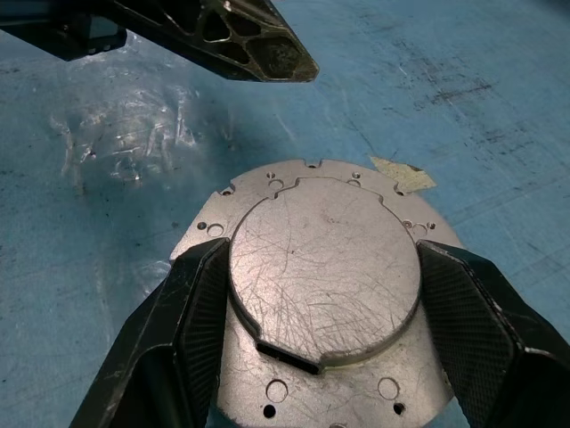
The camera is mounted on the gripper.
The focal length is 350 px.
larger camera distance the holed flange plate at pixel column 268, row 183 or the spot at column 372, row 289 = holed flange plate at pixel column 268, row 183
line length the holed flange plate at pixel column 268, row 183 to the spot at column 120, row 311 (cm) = 7.5
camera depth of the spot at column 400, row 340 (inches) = 3.5
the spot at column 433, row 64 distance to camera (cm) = 25.6
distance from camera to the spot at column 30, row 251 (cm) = 14.3
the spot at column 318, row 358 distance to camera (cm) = 8.1
